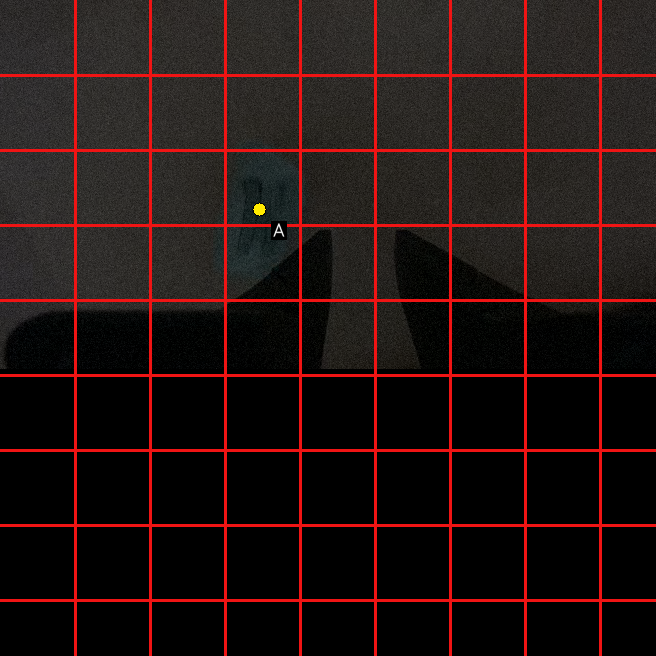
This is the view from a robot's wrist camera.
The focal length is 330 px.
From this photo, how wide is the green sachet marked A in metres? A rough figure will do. 0.03
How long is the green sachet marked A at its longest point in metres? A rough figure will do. 0.06
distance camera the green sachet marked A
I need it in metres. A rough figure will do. 0.14
